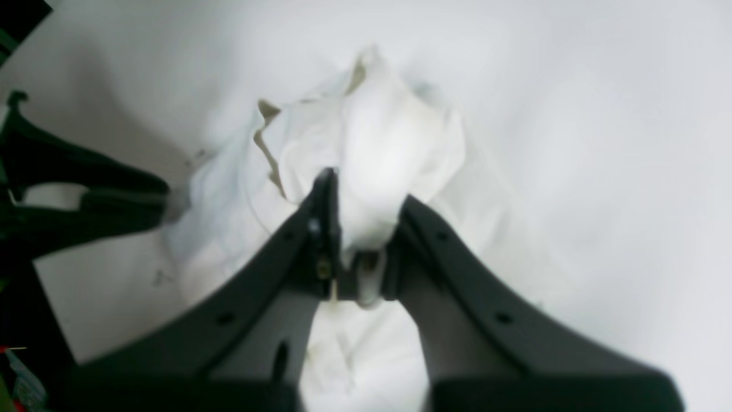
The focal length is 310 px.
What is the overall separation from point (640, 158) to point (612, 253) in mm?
82

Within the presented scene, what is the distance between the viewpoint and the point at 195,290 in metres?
0.255

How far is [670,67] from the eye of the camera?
26.1 centimetres

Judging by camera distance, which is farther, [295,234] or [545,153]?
[545,153]

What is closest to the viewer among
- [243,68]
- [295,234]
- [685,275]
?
[295,234]

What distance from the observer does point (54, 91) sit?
0.349 metres

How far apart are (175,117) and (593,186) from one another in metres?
0.382

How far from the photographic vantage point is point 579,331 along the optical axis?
212 mm

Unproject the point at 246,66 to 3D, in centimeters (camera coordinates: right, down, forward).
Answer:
(-12.4, -14.4, 32.2)

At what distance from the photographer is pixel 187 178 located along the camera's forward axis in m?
0.291

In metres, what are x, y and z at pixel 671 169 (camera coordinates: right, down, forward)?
(0.233, -0.029, 0.236)

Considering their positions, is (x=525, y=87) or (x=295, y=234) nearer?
(x=295, y=234)

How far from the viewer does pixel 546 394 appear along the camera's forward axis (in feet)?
0.124

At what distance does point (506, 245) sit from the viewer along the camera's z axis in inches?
9.24

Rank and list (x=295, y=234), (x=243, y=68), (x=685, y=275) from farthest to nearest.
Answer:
(x=243, y=68), (x=685, y=275), (x=295, y=234)

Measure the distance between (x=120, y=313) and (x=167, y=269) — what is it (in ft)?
0.171

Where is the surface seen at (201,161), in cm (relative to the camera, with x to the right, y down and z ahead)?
(-15.6, -4.2, 29.5)

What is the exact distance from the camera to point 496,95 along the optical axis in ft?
0.899

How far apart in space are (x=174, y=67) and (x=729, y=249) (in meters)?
0.510

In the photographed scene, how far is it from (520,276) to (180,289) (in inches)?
10.58

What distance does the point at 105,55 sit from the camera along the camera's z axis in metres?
0.355

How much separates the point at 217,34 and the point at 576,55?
1.180 ft

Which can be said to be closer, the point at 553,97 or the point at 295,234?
the point at 295,234
